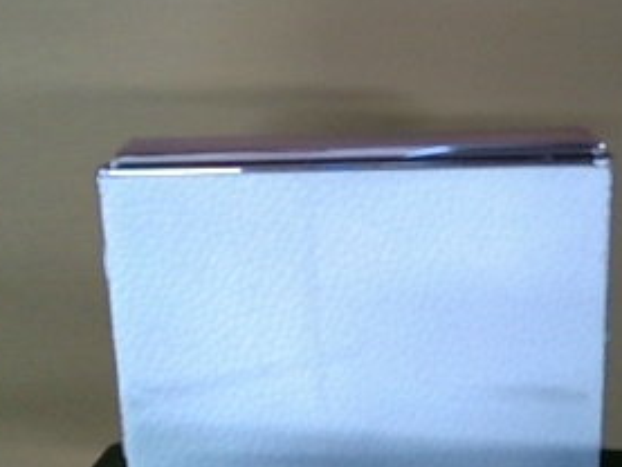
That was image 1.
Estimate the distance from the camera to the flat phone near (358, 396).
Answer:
13.2 centimetres
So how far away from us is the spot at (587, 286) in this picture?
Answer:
12.5 centimetres
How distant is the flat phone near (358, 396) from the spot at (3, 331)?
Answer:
11.7 centimetres
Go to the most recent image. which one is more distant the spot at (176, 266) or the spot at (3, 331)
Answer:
the spot at (3, 331)
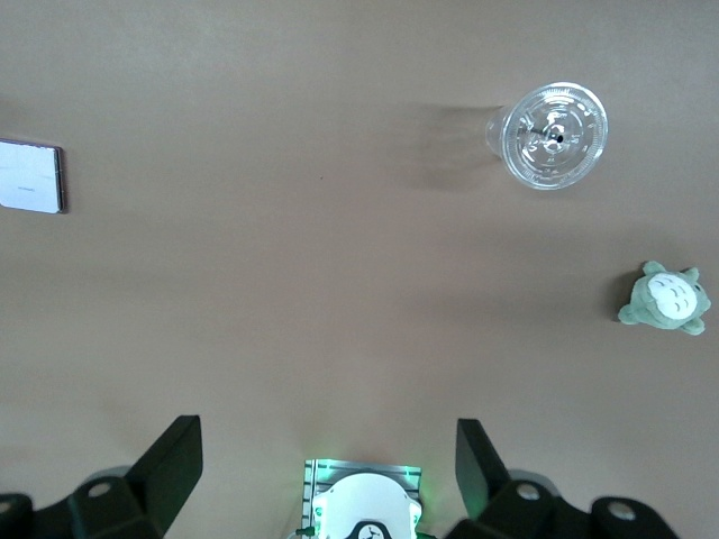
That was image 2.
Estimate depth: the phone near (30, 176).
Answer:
55.1 centimetres
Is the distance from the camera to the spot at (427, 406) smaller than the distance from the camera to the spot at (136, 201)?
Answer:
no
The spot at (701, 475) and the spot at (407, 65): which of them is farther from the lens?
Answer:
the spot at (701, 475)
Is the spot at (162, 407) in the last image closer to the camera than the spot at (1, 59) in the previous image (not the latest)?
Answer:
no
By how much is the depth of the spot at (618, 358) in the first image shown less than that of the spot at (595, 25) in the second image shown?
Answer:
30.1 centimetres
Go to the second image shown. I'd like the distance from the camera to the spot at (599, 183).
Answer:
56.6 centimetres
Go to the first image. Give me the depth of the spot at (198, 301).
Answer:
13.0 centimetres
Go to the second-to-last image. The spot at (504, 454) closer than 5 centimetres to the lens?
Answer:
no
